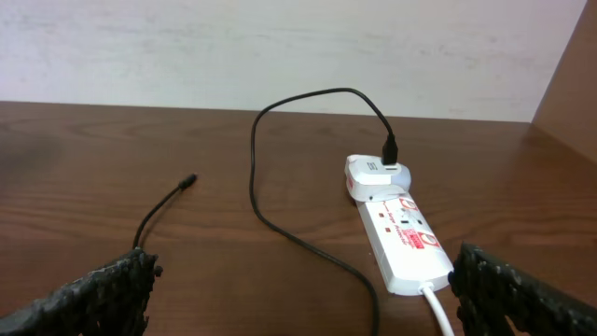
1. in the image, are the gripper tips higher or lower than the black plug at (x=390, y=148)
lower
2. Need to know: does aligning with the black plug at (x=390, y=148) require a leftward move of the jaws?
no
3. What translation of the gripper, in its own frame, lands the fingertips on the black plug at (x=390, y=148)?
4.1 inches right, then 2.0 inches down, then 9.7 inches forward
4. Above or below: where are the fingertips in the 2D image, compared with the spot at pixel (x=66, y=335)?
above
